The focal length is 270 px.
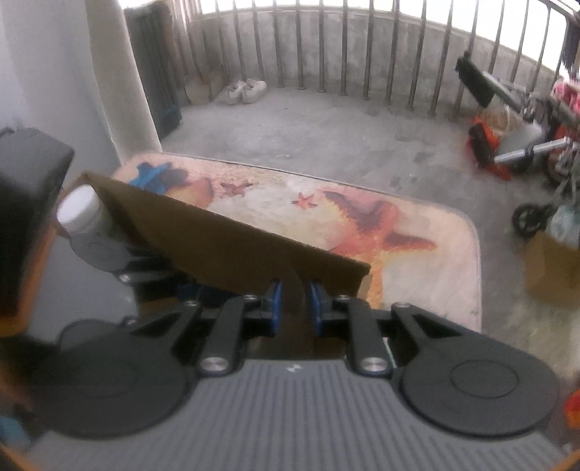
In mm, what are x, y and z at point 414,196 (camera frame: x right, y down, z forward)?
(490, -110, 1048)

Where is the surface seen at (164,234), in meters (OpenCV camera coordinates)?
(-0.105, 0.010, 0.199)

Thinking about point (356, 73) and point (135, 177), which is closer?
point (135, 177)

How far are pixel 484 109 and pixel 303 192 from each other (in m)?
1.576

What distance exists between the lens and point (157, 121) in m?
1.327

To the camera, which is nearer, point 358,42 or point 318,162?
point 318,162

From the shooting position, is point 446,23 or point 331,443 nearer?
point 331,443

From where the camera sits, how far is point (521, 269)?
77.2cm

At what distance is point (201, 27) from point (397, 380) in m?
2.319

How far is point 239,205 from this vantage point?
1.158ft

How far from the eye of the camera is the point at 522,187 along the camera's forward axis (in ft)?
3.388

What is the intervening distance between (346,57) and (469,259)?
5.390 feet

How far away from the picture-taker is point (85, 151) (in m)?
0.877

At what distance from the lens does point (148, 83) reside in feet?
3.783

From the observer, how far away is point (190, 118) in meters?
1.560

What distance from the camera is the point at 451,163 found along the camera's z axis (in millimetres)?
1165

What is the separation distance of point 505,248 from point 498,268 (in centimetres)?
11.6
